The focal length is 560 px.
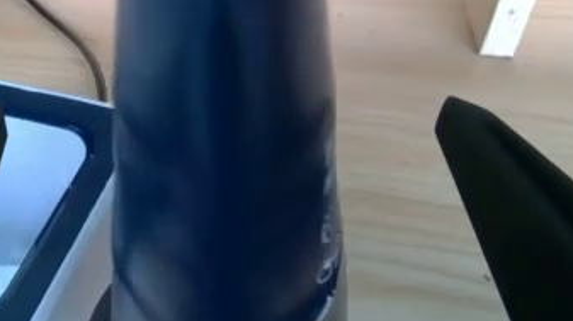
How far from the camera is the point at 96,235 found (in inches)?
5.76

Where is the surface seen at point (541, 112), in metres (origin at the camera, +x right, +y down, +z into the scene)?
(0.127, -0.025, 0.310)

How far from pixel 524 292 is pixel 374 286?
129 millimetres

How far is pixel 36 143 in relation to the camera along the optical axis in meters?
0.17

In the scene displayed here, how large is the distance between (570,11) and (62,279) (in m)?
0.36

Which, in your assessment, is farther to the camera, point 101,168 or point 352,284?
point 352,284

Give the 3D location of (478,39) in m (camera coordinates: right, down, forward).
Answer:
(0.110, -0.071, 0.349)

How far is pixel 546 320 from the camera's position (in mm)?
96

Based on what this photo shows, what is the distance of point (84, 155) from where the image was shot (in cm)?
16.3

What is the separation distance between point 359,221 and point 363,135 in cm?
5.7

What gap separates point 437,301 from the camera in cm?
22.5

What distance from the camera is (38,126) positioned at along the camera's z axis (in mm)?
169

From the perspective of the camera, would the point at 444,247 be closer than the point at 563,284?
No

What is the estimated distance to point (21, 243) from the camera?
0.467ft

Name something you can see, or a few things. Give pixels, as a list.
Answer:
- upright dark-blue tube (221, 175)

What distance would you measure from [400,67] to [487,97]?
0.158 ft

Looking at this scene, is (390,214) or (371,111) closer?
(390,214)

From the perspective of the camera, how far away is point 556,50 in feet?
1.15
